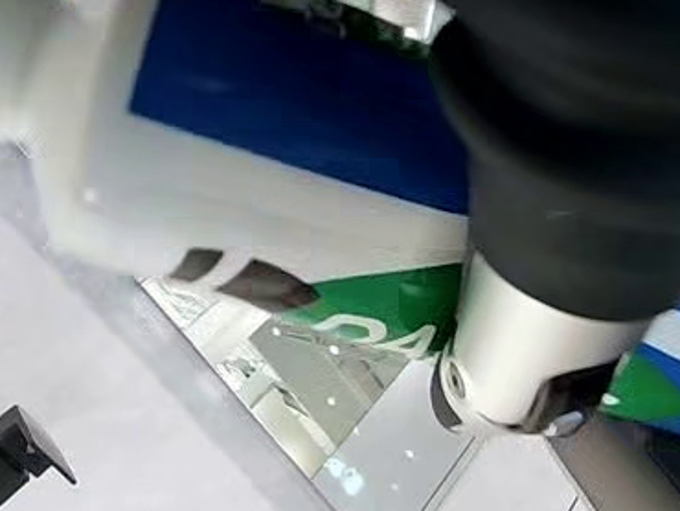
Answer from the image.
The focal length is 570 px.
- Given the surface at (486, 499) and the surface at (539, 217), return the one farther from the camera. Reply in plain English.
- The surface at (486, 499) is deeper.
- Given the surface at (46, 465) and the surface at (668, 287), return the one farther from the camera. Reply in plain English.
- The surface at (46, 465) is deeper.
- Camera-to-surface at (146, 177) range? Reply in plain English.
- Approximately 0.075 m.
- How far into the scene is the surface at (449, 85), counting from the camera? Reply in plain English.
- The camera is 0.062 m from the surface at (449, 85).
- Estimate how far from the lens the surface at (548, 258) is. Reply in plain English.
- Around 0.065 m.
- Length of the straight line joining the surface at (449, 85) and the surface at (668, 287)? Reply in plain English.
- Straight line: 0.035 m.
